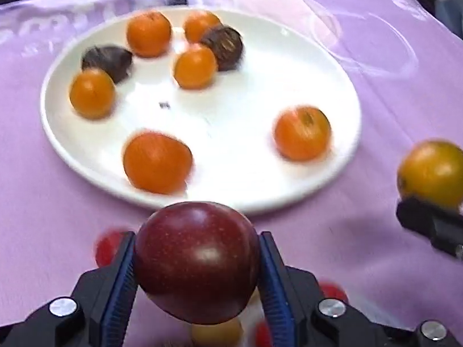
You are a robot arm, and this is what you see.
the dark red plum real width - 1.4 in
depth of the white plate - 12.8 in
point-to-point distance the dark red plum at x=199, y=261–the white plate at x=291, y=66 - 11.0 in
